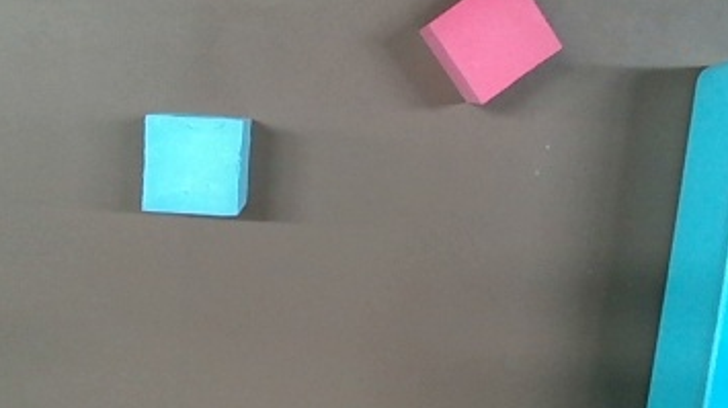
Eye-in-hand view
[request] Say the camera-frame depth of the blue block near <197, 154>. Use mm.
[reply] The camera sees the blue block near <197, 154> at a depth of 492 mm.
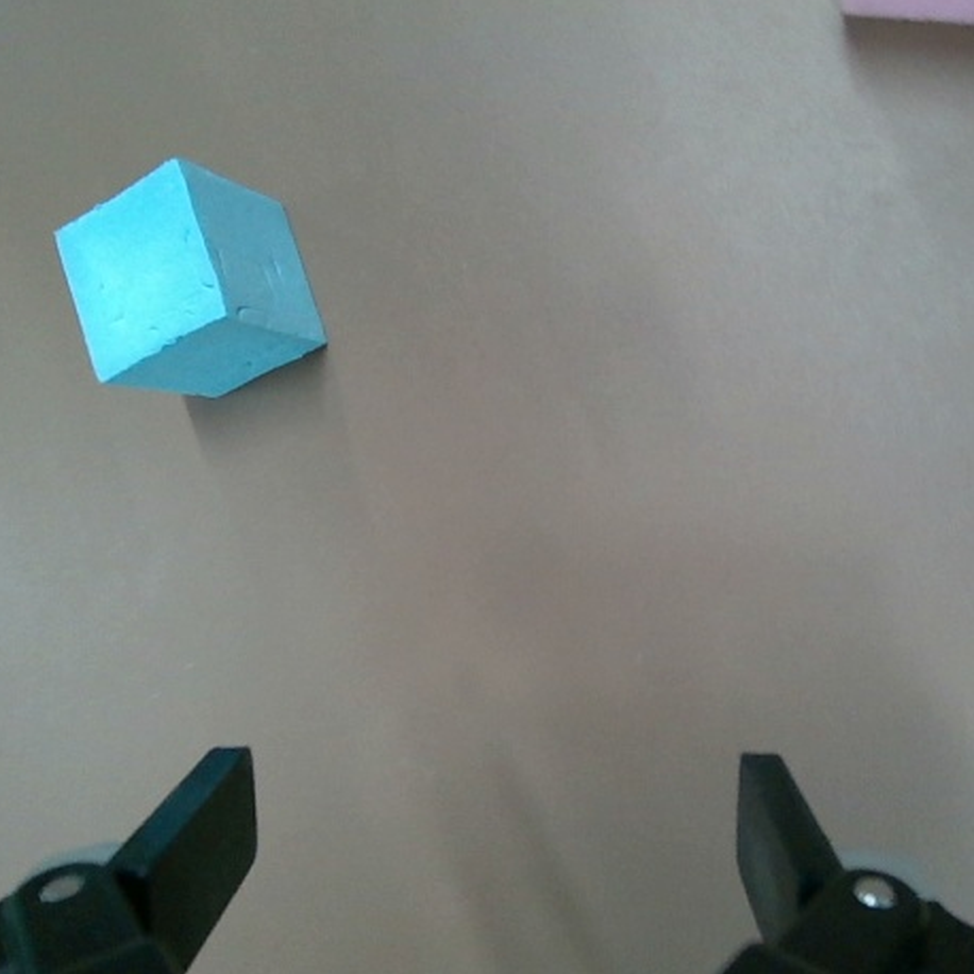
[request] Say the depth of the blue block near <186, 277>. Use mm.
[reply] The camera sees the blue block near <186, 277> at a depth of 279 mm.
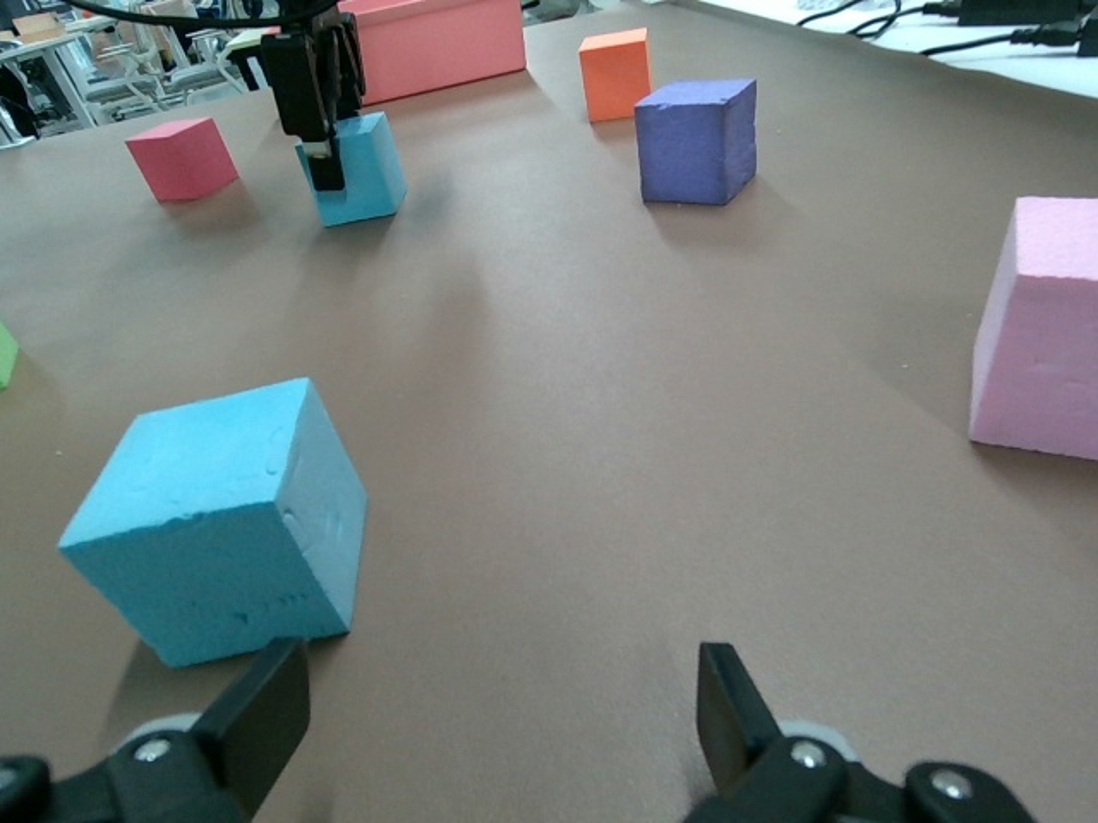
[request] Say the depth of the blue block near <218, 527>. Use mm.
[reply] The camera sees the blue block near <218, 527> at a depth of 179 mm.
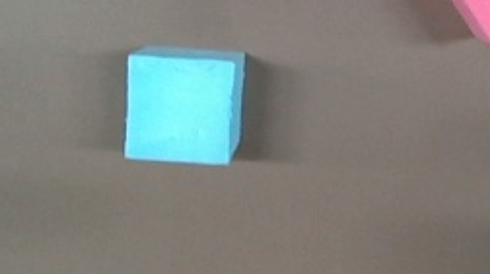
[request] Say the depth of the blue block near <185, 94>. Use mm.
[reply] The camera sees the blue block near <185, 94> at a depth of 430 mm.
